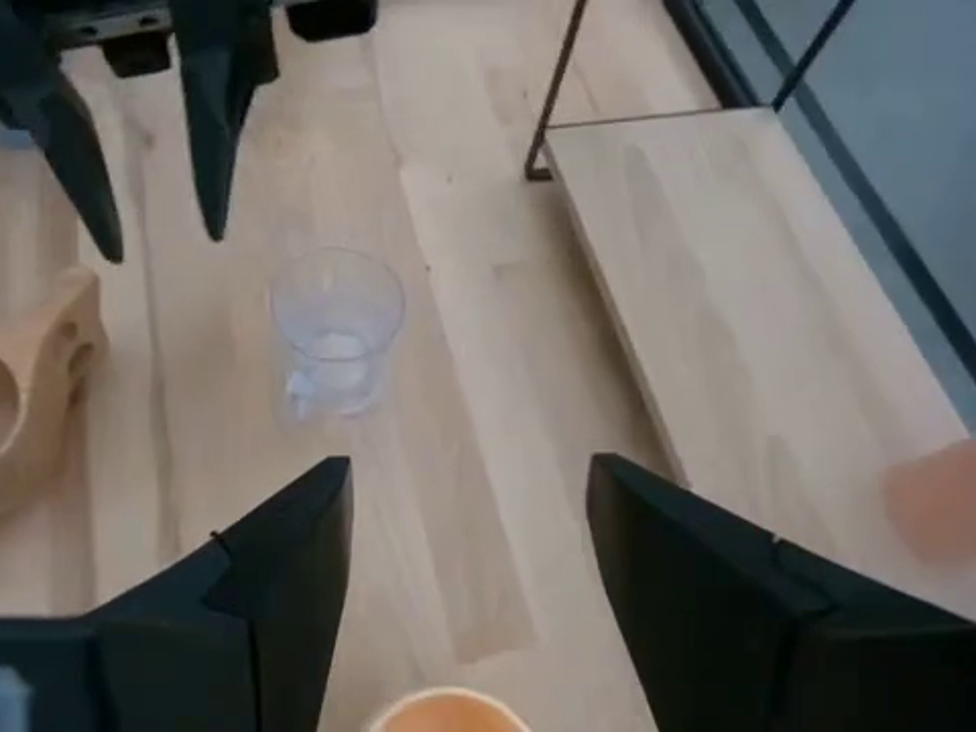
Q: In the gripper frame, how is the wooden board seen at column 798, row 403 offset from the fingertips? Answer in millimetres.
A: right by 229 mm; down by 104 mm; forward by 270 mm
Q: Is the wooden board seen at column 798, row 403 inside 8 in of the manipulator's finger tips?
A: no
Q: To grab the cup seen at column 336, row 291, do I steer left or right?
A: left
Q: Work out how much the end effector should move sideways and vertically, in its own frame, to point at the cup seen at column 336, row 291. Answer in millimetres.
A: left by 59 mm; down by 54 mm
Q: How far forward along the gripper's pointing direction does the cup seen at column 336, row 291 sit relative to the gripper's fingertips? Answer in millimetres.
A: 346 mm
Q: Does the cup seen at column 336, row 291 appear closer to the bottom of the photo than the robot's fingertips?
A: no
